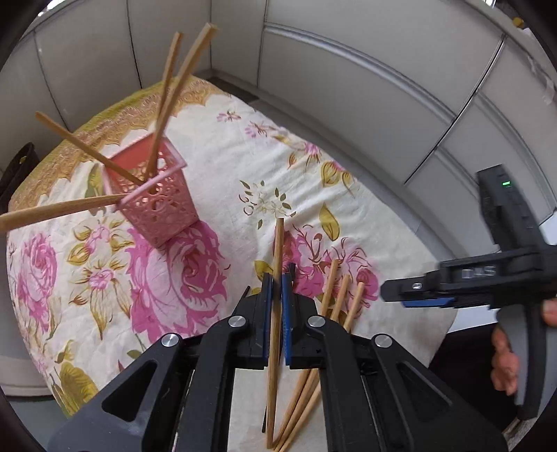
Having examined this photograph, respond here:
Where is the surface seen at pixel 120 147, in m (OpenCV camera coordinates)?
(-0.284, -0.145, 0.289)

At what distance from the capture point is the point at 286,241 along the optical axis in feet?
0.830

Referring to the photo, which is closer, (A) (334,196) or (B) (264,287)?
(B) (264,287)

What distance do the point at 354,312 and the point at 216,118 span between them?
1.235 ft

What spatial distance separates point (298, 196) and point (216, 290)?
0.516 feet

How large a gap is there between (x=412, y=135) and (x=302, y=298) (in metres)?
0.636

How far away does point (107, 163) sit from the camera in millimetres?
155

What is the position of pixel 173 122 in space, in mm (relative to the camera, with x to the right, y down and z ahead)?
(-193, -193, 328)

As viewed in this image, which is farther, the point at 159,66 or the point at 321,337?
the point at 159,66

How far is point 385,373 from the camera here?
0.051m

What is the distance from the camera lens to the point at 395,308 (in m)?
0.226

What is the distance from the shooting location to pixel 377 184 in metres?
0.750

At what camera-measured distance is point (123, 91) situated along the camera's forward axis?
24.81 inches

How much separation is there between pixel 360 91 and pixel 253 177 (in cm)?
51.3

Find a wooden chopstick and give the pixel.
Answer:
(277,250)

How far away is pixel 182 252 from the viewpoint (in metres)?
0.231

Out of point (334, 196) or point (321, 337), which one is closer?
point (321, 337)

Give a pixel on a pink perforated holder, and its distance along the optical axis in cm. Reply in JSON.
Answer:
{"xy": [156, 205], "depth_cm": 18.1}

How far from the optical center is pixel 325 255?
250 mm
